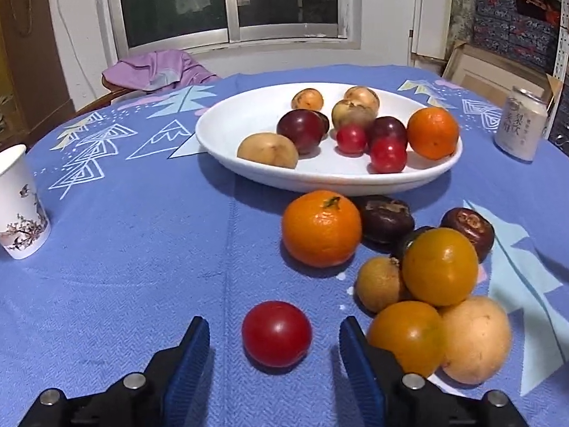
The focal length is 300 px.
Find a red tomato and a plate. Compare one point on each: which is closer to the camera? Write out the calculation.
Red tomato: at (276, 334), depth ~ 12.1 cm
Plate: at (230, 124), depth ~ 29.8 cm
Comparison: 12.1 < 29.8
Closer to the camera: red tomato
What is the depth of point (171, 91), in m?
0.463
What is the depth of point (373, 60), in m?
1.209
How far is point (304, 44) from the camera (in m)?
1.134
